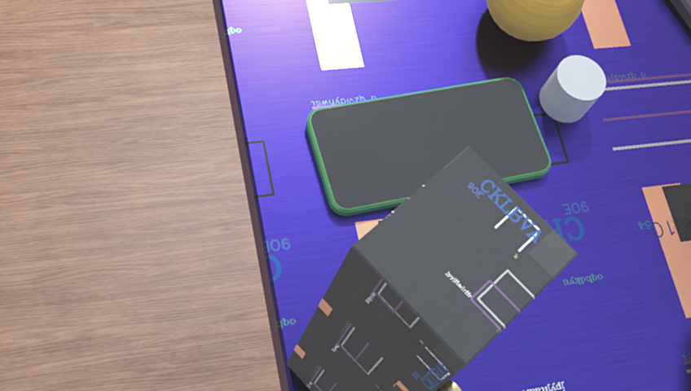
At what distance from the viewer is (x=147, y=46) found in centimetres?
149.4

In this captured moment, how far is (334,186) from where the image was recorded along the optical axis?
57.6 cm

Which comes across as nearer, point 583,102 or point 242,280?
point 583,102

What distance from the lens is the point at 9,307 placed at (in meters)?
1.295

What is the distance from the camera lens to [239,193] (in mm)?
1425

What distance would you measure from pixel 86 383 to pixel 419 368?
3.187 ft

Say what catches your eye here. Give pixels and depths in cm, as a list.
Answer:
- cylinder (572, 89): 61.1 cm

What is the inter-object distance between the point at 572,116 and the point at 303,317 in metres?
0.224

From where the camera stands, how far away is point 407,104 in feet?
1.998

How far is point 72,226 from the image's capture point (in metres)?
1.356

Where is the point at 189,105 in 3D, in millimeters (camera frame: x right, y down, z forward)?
(-237, -137, 1467)

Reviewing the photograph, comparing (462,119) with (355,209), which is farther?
(462,119)

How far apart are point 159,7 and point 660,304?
3.645 feet

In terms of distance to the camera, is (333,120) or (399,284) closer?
(399,284)

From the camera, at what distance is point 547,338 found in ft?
1.877

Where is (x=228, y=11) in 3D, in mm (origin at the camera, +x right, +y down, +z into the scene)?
(-75, -118, 621)

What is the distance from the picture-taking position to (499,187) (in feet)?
1.285

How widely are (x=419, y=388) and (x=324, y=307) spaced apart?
5.7 centimetres
